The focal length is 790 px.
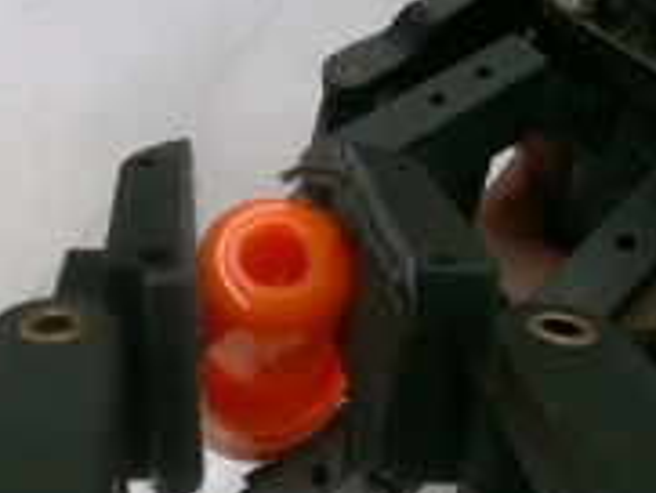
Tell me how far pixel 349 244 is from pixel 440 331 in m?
0.022

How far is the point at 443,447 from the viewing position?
8.7 cm

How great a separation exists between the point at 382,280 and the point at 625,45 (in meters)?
0.074

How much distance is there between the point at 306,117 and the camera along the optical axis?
0.310 metres

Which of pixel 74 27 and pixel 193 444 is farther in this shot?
pixel 74 27

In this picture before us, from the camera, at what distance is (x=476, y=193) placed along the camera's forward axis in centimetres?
17.1

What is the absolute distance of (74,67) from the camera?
29.1cm

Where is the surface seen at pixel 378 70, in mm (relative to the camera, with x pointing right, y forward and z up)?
(8, 147, 32)

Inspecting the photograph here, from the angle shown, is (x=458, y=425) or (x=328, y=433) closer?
(x=458, y=425)

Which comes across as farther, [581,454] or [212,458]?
[212,458]

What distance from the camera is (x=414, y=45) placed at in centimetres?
14.8

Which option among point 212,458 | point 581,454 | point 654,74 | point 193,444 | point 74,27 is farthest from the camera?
point 74,27

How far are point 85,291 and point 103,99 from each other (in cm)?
21.5

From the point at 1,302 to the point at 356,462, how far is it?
0.143m

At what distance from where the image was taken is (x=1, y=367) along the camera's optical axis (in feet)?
0.211

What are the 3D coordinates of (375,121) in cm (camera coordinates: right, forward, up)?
(0.8, 14.2, 2.2)

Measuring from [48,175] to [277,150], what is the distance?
84 mm

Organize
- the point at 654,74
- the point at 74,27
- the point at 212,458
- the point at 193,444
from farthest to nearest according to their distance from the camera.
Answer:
the point at 74,27 > the point at 212,458 > the point at 654,74 > the point at 193,444

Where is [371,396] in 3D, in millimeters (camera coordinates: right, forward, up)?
(5, 90, -17)

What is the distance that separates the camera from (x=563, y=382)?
0.069 metres

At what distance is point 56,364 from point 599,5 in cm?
11.3

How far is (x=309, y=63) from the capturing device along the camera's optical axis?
339 mm

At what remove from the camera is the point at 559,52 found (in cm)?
14.7
